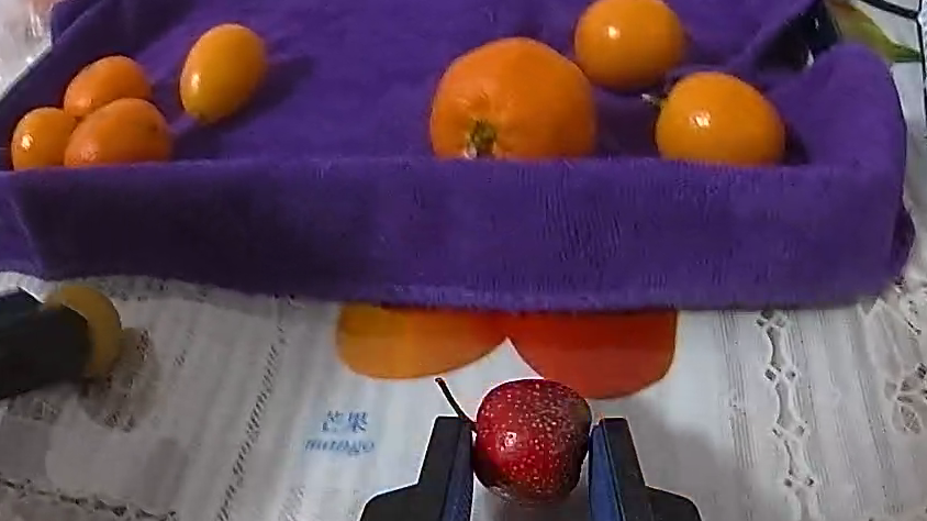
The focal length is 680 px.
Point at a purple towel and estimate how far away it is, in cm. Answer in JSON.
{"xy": [409, 201], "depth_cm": 15.0}
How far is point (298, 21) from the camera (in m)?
0.285
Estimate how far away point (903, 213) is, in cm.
16.1
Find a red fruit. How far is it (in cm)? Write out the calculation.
Position in the image: (529, 438)
Edges: (528, 505), (535, 379)
Apparent span = √((535 - 528)² + (505 - 379)²) = 126 px
Physical span ≈ 2.2 cm
Distance = focal length · physical span / apparent span = 680 · 2.2 / 126 = 11.9 cm
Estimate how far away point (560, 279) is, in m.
0.152
